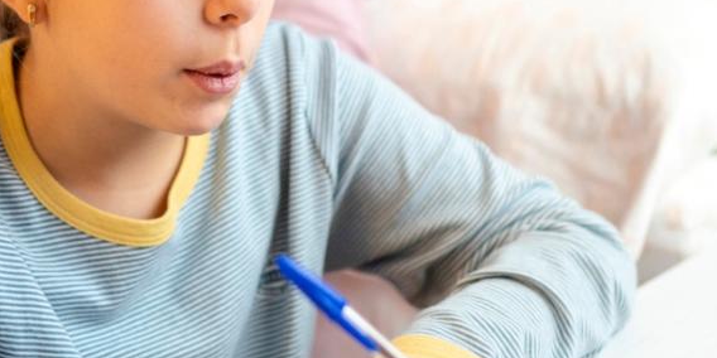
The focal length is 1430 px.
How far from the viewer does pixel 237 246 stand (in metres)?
0.87

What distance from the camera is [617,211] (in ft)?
3.56

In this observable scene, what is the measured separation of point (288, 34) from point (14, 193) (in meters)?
0.24

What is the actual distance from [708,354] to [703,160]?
38 centimetres

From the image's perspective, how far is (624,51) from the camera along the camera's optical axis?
43.4 inches

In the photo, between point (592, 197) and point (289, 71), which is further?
point (592, 197)

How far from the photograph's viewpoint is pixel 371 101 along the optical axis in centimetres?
92

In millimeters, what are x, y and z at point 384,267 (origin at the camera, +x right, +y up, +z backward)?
(17, -59, -958)

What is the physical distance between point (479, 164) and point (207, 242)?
0.19 metres

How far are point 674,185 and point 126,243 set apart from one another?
1.55ft

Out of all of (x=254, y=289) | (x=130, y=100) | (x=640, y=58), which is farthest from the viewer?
(x=640, y=58)

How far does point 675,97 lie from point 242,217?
367 millimetres

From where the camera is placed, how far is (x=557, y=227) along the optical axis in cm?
89

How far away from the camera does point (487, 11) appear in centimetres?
120

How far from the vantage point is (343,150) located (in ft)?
3.00

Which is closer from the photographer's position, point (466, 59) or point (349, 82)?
point (349, 82)

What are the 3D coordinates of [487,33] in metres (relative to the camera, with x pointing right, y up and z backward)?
(0.10, 0.12, -1.18)

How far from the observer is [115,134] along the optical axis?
0.79 m

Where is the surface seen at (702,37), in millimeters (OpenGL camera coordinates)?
(257, 106, -1110)

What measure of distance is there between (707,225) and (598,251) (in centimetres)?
24

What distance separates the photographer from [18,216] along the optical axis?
76 cm

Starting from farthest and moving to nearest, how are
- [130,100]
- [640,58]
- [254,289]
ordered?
1. [640,58]
2. [254,289]
3. [130,100]

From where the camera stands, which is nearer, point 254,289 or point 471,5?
point 254,289
